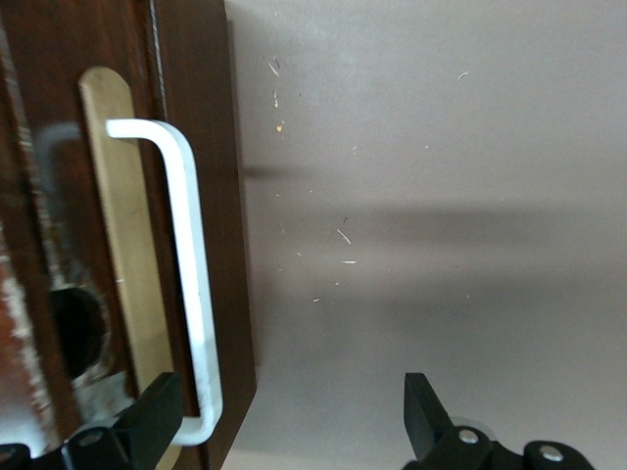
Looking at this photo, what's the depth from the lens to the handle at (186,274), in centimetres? Roughly 17.7 cm from the viewpoint.
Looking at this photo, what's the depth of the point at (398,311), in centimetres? Roughly 32.9 cm from the viewpoint.
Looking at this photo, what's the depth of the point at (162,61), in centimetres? Roughly 19.3 cm from the viewpoint.
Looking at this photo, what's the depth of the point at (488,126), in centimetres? Roughly 27.8 cm from the viewpoint.
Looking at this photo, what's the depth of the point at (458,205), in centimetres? Roughly 29.7 cm from the viewpoint.
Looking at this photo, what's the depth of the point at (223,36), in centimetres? Roughly 27.9 cm from the viewpoint.
